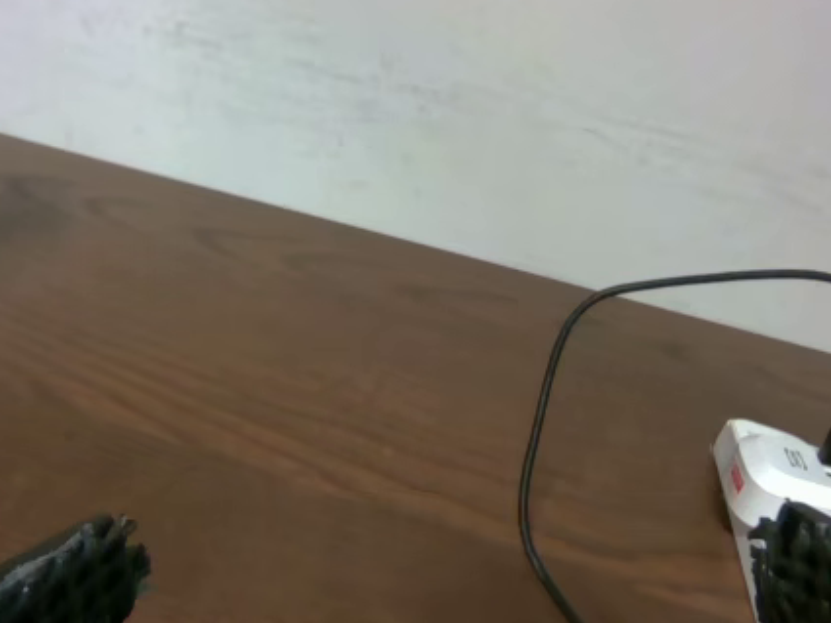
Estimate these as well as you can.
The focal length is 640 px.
Question: Fingertips to the white adapter at pixel column 773, row 471, what's the distance?
Answer: 287 millimetres

